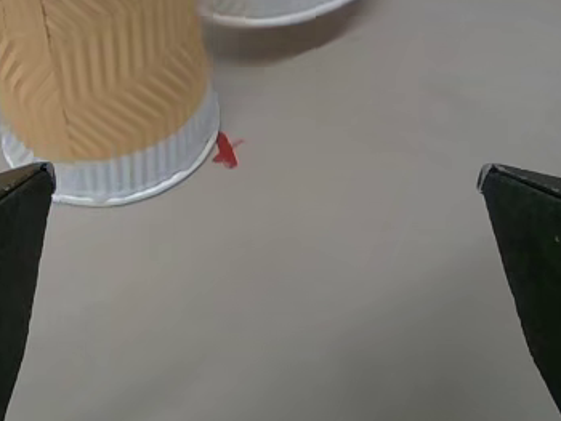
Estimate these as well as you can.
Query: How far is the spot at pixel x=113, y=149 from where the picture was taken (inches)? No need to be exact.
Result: About 7 in.
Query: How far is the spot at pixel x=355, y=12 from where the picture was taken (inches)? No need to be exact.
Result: About 10 in.
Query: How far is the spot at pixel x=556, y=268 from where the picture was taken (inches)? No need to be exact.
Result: About 3 in.
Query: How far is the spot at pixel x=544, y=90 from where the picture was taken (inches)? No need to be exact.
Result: About 9 in.
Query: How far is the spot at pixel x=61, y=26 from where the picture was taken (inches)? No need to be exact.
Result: About 6 in.
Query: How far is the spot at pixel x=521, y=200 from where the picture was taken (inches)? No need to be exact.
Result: About 4 in.
